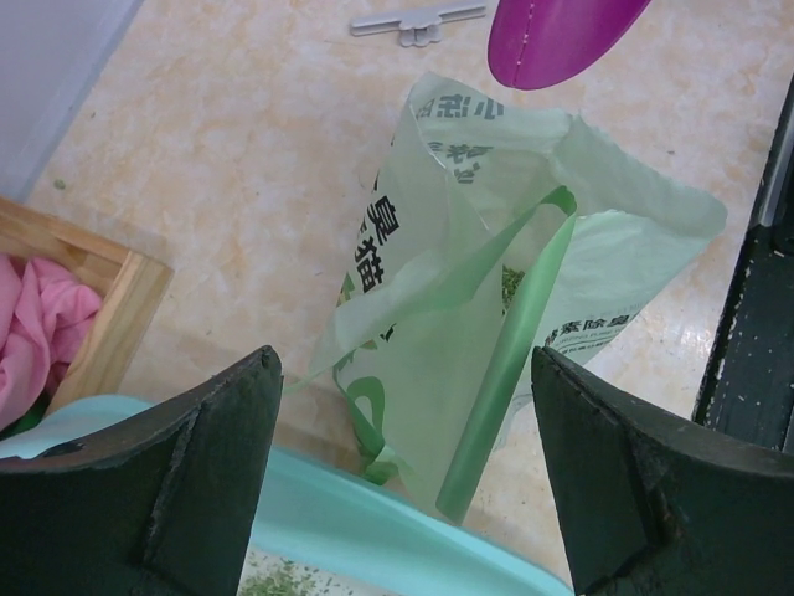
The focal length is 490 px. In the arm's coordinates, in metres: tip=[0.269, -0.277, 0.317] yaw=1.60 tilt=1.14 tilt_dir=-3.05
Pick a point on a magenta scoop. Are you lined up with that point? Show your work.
Magenta scoop: pixel (544, 42)
Spot straight below the gripper: (455, 407)
Gap right in the image ≈ 0.049 m
Gap up in the image ≈ 0.115 m
Image right, in the arm's axes = (cos(yaw), sin(yaw)) = (cos(1.60), sin(1.60)) = (-0.029, 1.000)
Image up, in the arm's axes = (-sin(yaw), cos(yaw)) = (-1.000, -0.029)
Move = gap right × image right + gap up × image up = 0.049 × (-0.029, 1.000) + 0.115 × (-1.000, -0.029) = (-0.116, 0.046) m
Goal = tip + move = (0.269, -0.277) + (-0.116, 0.046) = (0.153, -0.231) m
Length of the move = √((-0.116)² + 0.046²) = 0.125 m
Lined up (within 0.02 m)? 0.125 ≥ 0.02, so no
